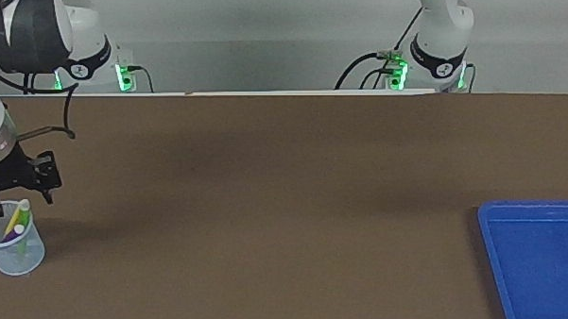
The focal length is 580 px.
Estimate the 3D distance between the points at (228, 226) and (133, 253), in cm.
17.4
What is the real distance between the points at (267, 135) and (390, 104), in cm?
28.0
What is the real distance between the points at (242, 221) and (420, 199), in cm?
33.8
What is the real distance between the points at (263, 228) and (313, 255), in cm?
10.4
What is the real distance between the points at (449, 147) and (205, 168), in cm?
49.0
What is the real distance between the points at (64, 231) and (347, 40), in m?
1.236
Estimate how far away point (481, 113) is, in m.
1.215
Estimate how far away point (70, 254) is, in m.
1.013
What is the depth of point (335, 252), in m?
1.023
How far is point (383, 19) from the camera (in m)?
1.852
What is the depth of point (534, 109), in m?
1.235
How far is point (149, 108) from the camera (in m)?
1.220
